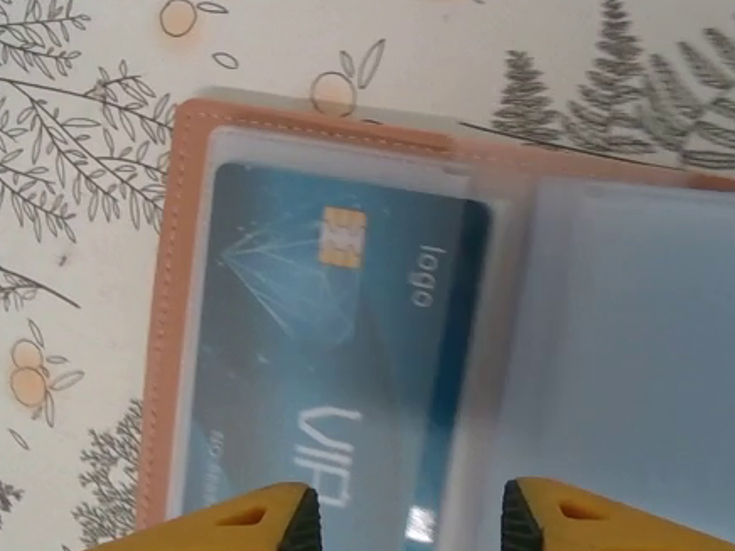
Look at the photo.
Prompt: What distance separates the card holder at 184,290 from the camera, in meters? Return JSON.
Response: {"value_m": 0.143}

Prompt: From the wrist cam's point of view, where is the card holder at 184,290 relative to the gripper's aim, horizontally and vertically, in meters? Return JSON. Use signs: + is right and up.
Response: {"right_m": -0.049, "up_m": 0.005}

